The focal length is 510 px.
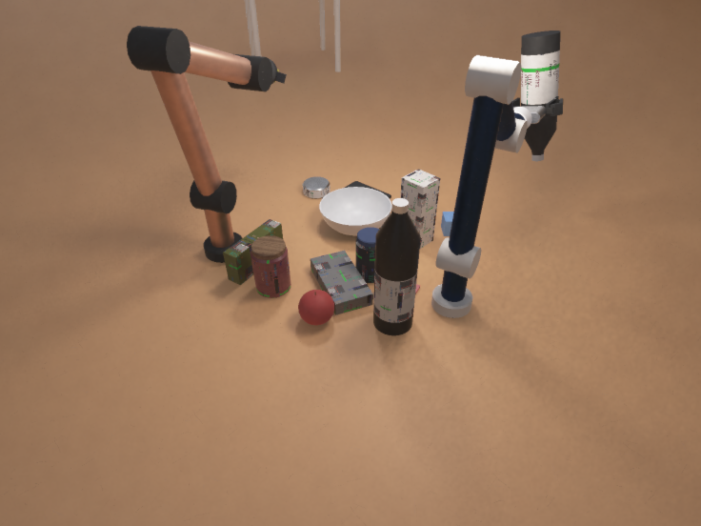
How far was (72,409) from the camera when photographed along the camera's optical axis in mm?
959

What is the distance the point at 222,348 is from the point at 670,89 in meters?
2.261

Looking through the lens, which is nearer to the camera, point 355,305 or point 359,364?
point 359,364

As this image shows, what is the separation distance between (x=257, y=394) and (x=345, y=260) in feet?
1.359

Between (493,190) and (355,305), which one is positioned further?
(493,190)

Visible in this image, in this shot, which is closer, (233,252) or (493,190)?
(233,252)

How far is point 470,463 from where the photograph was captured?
0.870 meters

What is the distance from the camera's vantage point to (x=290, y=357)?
41.66 inches

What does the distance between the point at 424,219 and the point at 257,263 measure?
44.2cm

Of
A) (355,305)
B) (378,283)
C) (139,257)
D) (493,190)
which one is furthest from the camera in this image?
(493,190)

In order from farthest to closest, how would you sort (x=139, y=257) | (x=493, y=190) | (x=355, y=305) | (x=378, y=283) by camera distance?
(x=493, y=190)
(x=139, y=257)
(x=355, y=305)
(x=378, y=283)

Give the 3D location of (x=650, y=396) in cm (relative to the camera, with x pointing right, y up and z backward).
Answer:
(57.3, -25.6, -97.7)

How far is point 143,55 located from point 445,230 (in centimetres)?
83.5

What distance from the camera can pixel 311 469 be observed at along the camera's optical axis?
86.2 cm

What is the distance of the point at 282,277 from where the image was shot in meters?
1.173

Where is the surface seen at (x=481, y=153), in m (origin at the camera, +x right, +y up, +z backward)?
(0.240, 0.200, -0.937)

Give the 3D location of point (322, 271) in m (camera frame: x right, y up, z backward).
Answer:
(-0.068, -0.020, -1.227)

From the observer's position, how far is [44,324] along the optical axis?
113.9cm

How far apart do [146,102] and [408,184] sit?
58.59 inches

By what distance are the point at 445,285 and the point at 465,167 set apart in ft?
0.918

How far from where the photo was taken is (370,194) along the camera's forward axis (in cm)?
147.2

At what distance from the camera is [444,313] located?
114.1 cm

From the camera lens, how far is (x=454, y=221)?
3.395 ft
